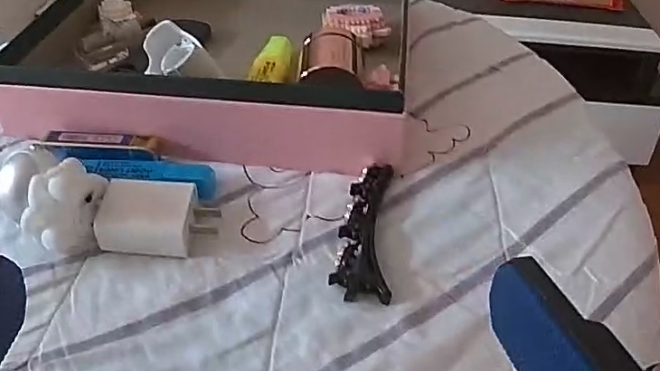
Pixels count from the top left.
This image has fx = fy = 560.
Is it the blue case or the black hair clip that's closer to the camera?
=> black hair clip
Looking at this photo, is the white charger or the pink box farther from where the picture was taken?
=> pink box
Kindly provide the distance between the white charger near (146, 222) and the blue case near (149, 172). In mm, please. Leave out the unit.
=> 48
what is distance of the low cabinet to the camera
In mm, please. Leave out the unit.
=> 1058
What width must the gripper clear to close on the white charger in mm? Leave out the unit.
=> 55
